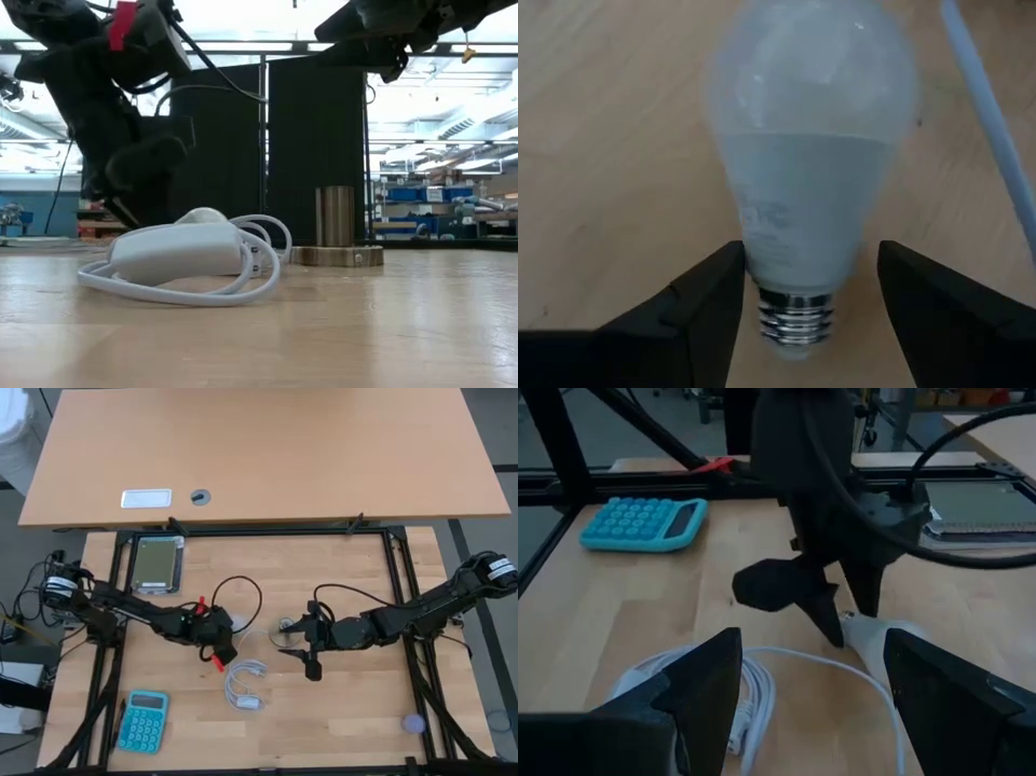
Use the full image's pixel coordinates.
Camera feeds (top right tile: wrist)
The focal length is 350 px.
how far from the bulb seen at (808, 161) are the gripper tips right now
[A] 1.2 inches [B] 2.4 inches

A

